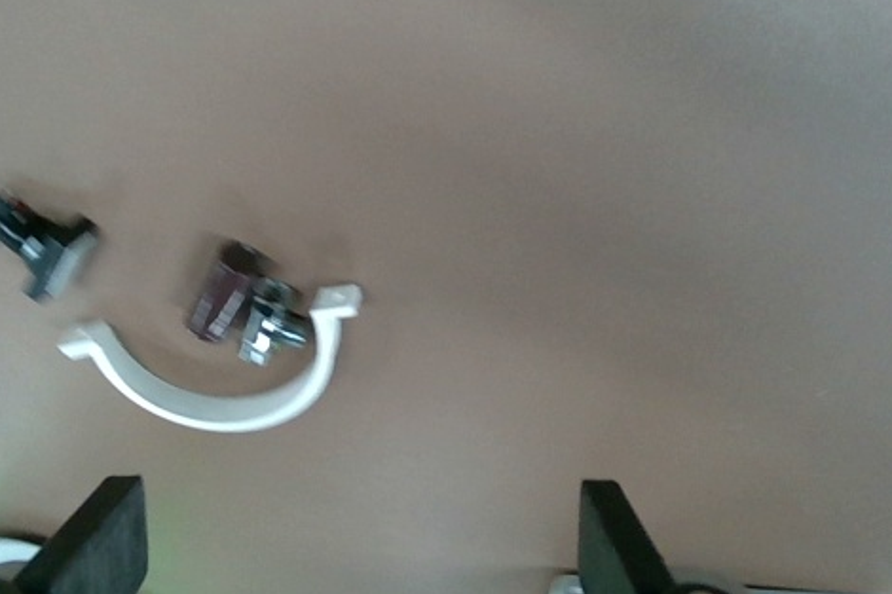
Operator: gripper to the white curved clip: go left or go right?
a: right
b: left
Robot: b
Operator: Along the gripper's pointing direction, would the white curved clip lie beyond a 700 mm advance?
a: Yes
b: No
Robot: b
